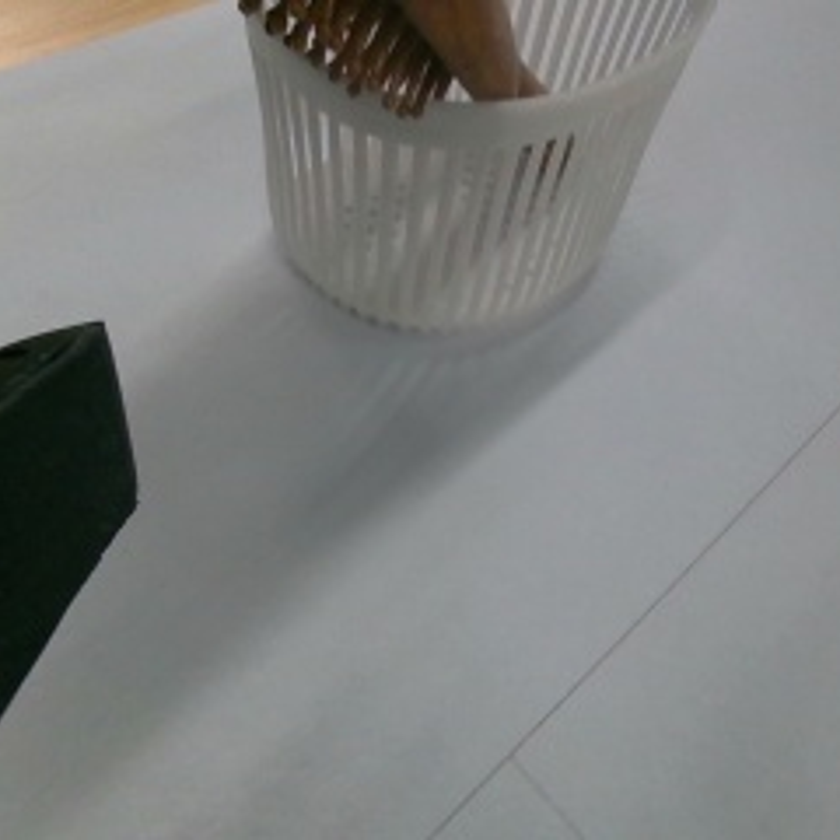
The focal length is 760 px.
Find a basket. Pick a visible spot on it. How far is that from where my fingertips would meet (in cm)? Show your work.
Where the fingertips would meet: pixel (492, 387), depth ≈ 10.8 cm
Basket: pixel (446, 211), depth ≈ 19.6 cm
Forward = object depth − fingertip depth = 19.6 − 10.8 = 8.8 cm
Right of the fingertips ≈ -0.8 cm
Down from the fingertips ≈ -4.9 cm
Distance = √(forward² + right² + down²) = √(8.8² + (-0.8)² + (-4.9)²) = 10.1 cm
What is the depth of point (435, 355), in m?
0.25
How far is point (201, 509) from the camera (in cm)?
20.6
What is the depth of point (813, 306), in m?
0.29
